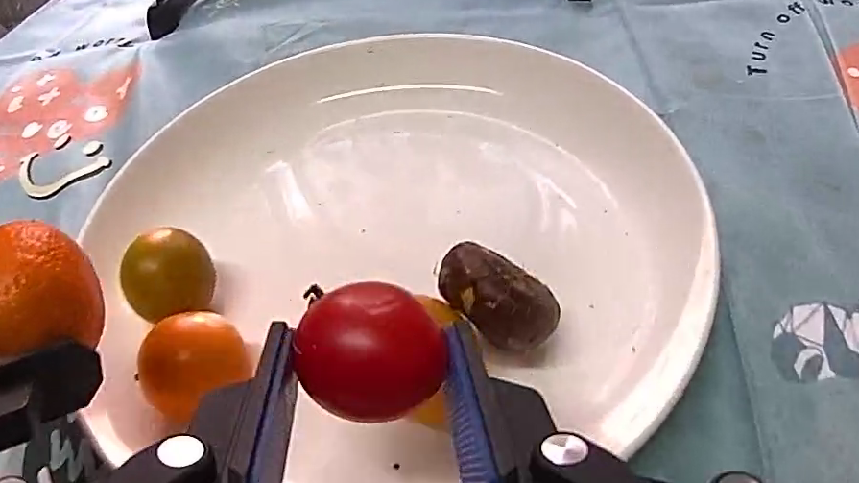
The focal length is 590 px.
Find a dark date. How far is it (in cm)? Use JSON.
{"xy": [498, 296], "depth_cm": 17.1}
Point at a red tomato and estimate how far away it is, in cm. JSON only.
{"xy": [370, 351], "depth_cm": 10.8}
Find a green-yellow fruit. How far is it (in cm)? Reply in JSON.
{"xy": [167, 272], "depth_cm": 21.3}
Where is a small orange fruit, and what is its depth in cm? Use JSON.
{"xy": [193, 363], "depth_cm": 17.6}
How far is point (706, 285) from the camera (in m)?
0.166
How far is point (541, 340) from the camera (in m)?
0.175
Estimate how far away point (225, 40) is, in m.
0.412
